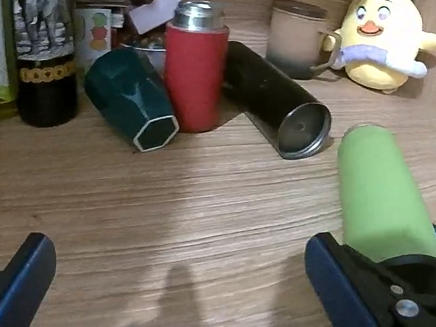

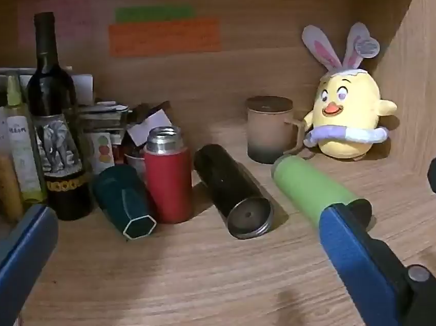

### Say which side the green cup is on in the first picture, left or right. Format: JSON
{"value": "left"}

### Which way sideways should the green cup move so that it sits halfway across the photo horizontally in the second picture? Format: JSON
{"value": "right"}

